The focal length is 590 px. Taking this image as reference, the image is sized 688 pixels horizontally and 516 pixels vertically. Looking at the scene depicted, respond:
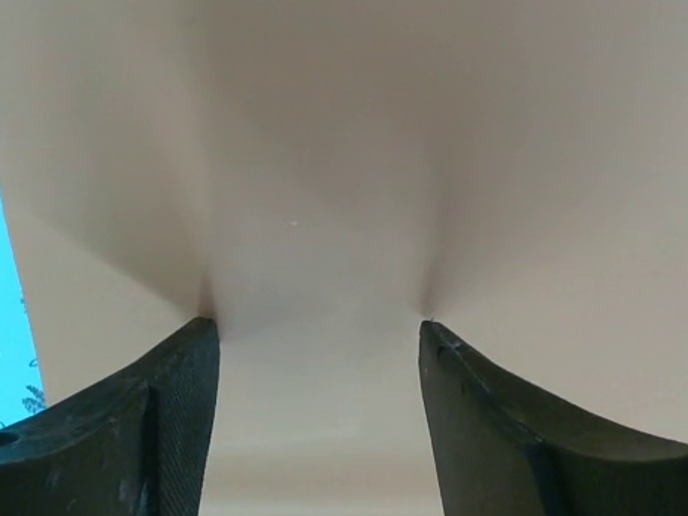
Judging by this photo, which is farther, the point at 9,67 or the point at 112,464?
the point at 9,67

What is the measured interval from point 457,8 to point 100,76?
6.9 centimetres

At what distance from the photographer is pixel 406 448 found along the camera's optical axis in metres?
0.187

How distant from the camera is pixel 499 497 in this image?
83 millimetres

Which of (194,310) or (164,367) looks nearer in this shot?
(164,367)

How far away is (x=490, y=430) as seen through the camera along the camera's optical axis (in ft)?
0.282

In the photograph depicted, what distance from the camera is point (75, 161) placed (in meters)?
0.117

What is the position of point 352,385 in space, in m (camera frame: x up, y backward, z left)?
(-0.037, -0.168, -0.002)

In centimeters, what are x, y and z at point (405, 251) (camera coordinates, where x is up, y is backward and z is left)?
(0.2, -14.3, -1.5)

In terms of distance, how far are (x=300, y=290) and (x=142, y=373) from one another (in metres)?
0.052

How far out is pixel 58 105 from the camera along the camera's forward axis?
110mm

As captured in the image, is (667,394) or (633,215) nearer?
(633,215)

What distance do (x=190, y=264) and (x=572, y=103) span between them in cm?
9.2

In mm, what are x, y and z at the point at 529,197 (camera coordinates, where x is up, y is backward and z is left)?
(14, -139, -43)

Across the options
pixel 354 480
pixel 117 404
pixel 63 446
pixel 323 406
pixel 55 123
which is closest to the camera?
pixel 63 446

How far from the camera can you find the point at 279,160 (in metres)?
0.124

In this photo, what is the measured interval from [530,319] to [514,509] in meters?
0.090

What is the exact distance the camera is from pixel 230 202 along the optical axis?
5.06 inches

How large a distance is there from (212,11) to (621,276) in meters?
0.120

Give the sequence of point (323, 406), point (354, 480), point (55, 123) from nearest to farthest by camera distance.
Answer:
point (55, 123) < point (323, 406) < point (354, 480)

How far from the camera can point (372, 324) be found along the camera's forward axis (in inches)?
6.11

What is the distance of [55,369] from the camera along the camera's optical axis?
15.0 centimetres

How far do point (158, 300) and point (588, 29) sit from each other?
4.41 inches
